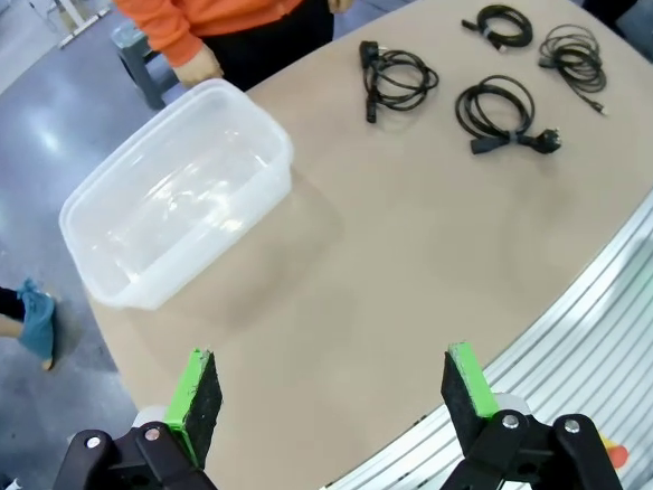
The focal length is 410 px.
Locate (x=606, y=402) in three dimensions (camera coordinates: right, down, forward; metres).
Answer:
(0.496, 0.276, 0.559)

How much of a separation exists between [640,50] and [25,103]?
4165 millimetres

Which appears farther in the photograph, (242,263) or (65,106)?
(65,106)

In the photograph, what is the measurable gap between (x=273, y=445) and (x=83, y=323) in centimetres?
148.3

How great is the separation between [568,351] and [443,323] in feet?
0.965

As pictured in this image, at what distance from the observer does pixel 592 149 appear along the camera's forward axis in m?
0.580

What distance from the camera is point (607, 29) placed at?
0.688 meters

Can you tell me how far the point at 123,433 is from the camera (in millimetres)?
1373

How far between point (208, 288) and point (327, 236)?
187 mm

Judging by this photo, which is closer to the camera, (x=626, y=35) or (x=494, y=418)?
(x=494, y=418)

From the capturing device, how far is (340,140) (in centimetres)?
63.5

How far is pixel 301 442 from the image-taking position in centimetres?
47.8

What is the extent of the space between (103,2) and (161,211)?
10.237ft

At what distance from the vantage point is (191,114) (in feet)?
1.912

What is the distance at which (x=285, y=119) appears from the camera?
66.6cm

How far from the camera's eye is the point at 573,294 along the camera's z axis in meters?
0.636

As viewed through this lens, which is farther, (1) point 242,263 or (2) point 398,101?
(2) point 398,101

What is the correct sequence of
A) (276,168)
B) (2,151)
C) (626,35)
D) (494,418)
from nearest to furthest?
(494,418) → (276,168) → (626,35) → (2,151)

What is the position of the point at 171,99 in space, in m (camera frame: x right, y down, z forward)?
(-0.821, -0.776, 1.955)

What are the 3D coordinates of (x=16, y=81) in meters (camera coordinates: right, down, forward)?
(-2.509, -1.336, 2.396)

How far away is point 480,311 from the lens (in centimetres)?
51.2

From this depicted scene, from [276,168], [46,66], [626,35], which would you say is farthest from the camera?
[46,66]

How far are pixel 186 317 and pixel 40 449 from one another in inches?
63.26
